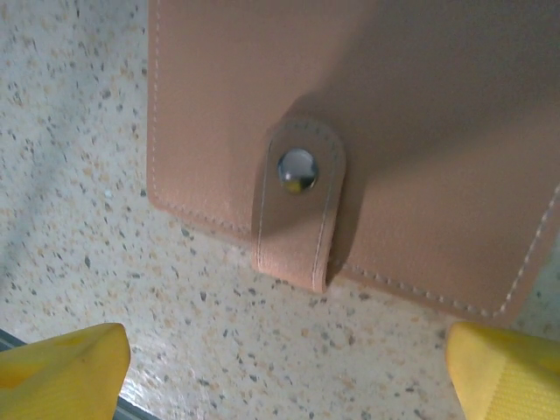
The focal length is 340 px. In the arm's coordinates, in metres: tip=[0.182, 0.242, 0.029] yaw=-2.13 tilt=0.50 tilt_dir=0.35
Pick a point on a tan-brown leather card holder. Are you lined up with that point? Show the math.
Tan-brown leather card holder: pixel (418, 105)
Going straight down, the gripper lands at: (310, 310)
Offset right in the image ≈ 0.031 m
Offset up in the image ≈ 0.060 m
Image right, in the arm's axes = (cos(yaw), sin(yaw)) = (cos(-2.13), sin(-2.13)) = (-0.531, -0.848)
Image up, in the arm's axes = (-sin(yaw), cos(yaw)) = (0.848, -0.531)
Move = offset right × image right + offset up × image up = 0.031 × (-0.531, -0.848) + 0.060 × (0.848, -0.531) = (0.034, -0.058) m
Target = tip + move = (0.182, 0.242) + (0.034, -0.058) = (0.216, 0.184) m
Length of the move = √(0.034² + (-0.058)²) = 0.067 m
Lined up (within 0.02 m)? 0.067 ≥ 0.02, so no
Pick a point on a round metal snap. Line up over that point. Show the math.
Round metal snap: pixel (298, 171)
Going straight down, the gripper lands at: (310, 310)
Offset right in the image ≈ 0.006 m (as if seen from straight overhead; perspective puts the point's pixel left of the landing spot)
Offset up in the image ≈ 0.046 m
Image right, in the arm's axes = (cos(yaw), sin(yaw)) = (cos(-2.13), sin(-2.13)) = (-0.531, -0.848)
Image up, in the arm's axes = (-sin(yaw), cos(yaw)) = (0.848, -0.531)
Move = offset right × image right + offset up × image up = 0.006 × (-0.531, -0.848) + 0.046 × (0.848, -0.531) = (0.036, -0.030) m
Target = tip + move = (0.182, 0.242) + (0.036, -0.030) = (0.218, 0.212) m
Length of the move = √(0.036² + (-0.030)²) = 0.047 m
Lined up before moving (within 0.02 m)? 0.047 ≥ 0.02, so no
